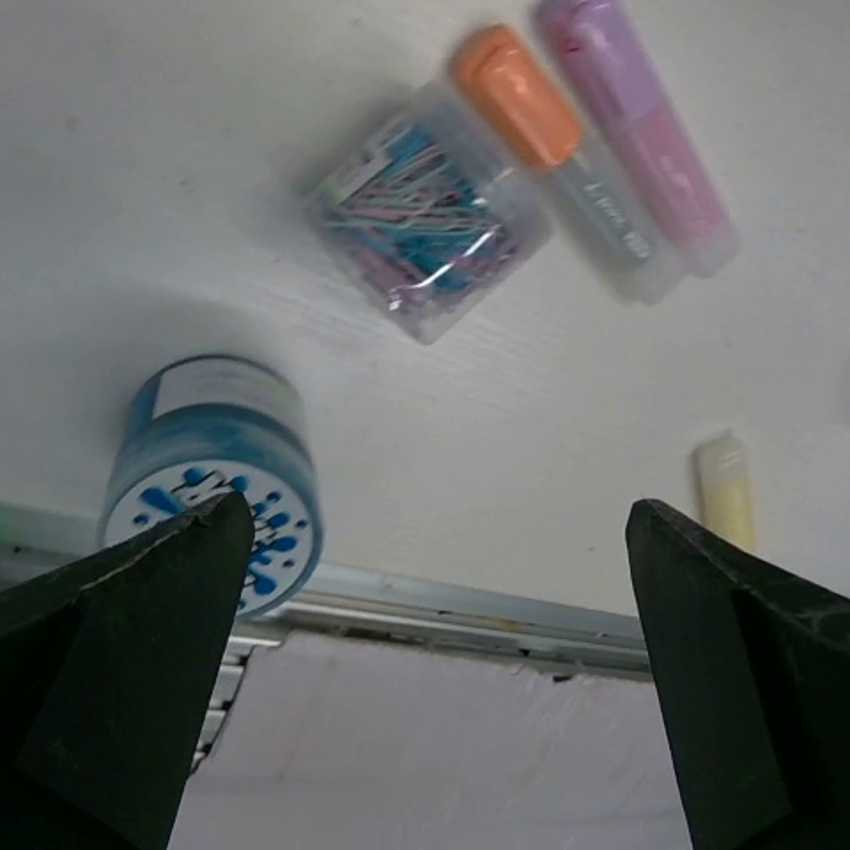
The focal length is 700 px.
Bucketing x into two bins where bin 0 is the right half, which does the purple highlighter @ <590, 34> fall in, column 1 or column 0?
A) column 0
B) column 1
A
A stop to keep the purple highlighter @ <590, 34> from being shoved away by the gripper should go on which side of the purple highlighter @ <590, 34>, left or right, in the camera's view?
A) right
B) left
A
